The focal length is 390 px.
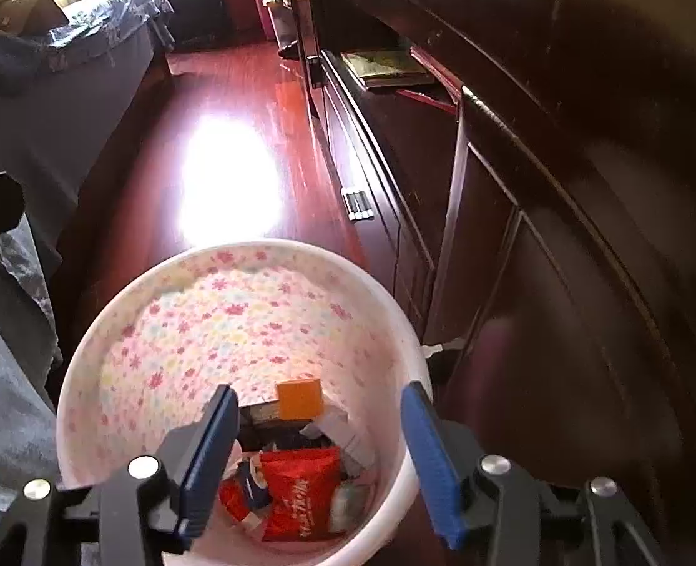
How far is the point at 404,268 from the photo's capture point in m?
0.396

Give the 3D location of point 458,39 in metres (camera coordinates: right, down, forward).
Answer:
(0.055, -0.117, 0.153)

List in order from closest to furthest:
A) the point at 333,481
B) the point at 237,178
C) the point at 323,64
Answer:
the point at 333,481 → the point at 323,64 → the point at 237,178

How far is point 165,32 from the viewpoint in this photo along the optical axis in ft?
4.965

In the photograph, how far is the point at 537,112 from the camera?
4.61 inches

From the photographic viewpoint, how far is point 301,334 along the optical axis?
0.317m

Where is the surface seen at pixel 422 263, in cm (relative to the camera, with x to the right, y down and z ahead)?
(6.6, -1.7, 33.5)

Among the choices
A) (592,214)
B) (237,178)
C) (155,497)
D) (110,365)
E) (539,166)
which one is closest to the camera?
(155,497)

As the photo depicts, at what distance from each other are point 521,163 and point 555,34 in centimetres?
5.8

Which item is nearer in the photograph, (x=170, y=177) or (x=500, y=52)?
(x=500, y=52)

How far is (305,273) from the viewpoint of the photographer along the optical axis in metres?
0.253

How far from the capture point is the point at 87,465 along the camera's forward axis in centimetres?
17.0

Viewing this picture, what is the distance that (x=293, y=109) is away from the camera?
4.213ft

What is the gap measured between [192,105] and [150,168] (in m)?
0.472

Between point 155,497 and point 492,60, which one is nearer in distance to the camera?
point 155,497

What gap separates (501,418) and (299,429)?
21.8 centimetres

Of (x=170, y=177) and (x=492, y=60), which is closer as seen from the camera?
(x=492, y=60)

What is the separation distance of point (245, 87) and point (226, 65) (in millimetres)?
403

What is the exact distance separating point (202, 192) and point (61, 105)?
0.489 m

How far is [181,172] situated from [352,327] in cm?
104.5

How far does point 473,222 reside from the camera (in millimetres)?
196

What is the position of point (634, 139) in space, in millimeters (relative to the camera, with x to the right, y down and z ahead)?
(77, -38, 76)

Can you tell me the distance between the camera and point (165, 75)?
5.395ft
